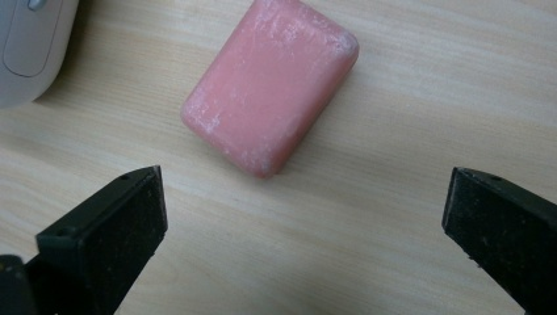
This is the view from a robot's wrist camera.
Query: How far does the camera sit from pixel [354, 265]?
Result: About 146 mm from the camera.
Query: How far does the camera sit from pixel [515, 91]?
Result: About 135 mm from the camera.
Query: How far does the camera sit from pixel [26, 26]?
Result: About 131 mm from the camera.
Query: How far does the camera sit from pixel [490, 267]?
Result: About 74 mm from the camera.
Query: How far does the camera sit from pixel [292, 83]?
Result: About 123 mm from the camera.
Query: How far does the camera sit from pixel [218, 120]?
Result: About 128 mm from the camera.
